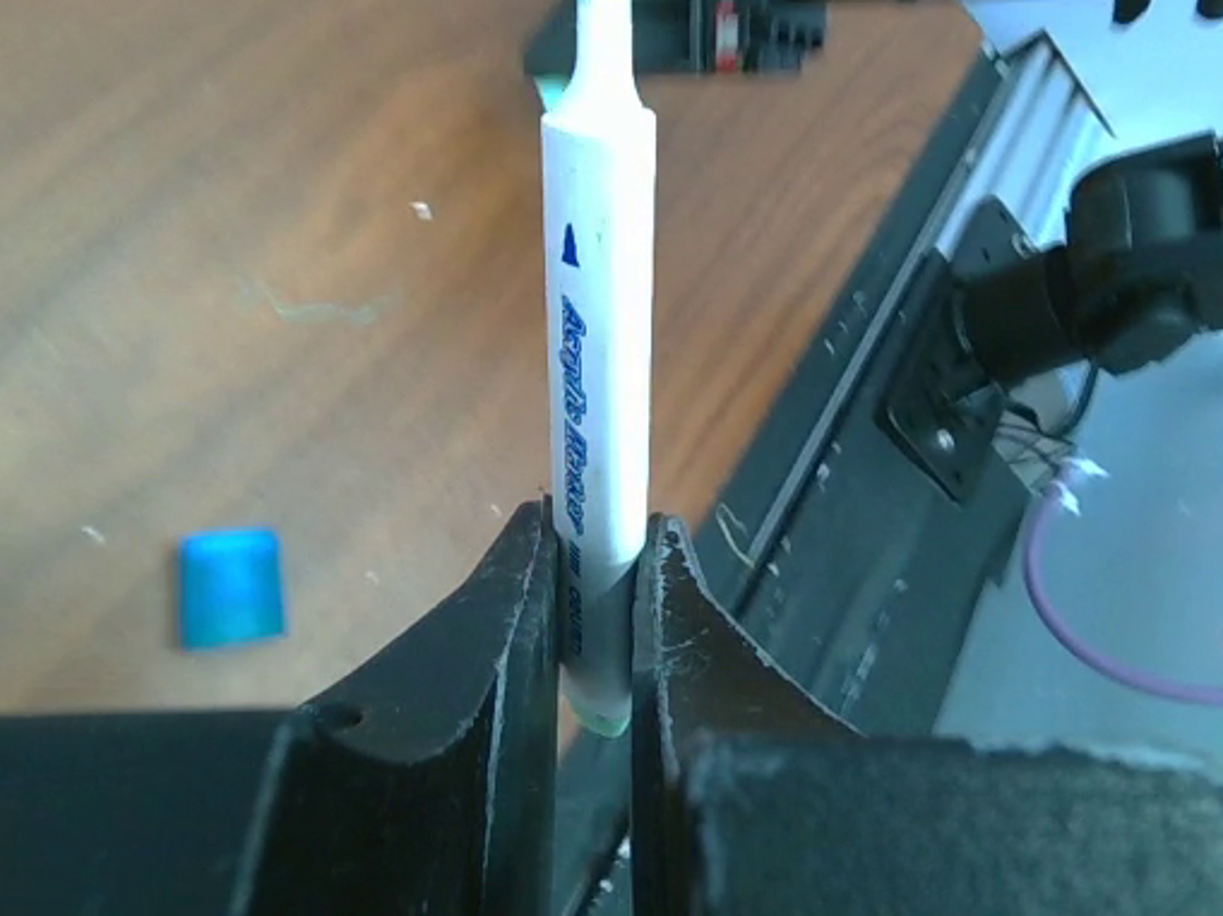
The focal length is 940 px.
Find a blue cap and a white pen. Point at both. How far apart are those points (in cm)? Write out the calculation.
Blue cap: at (231, 566), depth ≈ 25.6 cm
White pen: at (599, 128), depth ≈ 9.5 cm
Difference in the image plane ≈ 13.5 cm
Depth difference = 25.6 - 9.5 = 16.1 cm
Total distance = √(difference in the image plane² + depth difference²) = √(13.5² + 16.1²) = 21.0 cm
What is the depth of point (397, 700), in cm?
7.7
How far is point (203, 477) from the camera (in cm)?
27.1
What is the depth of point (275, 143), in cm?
31.2
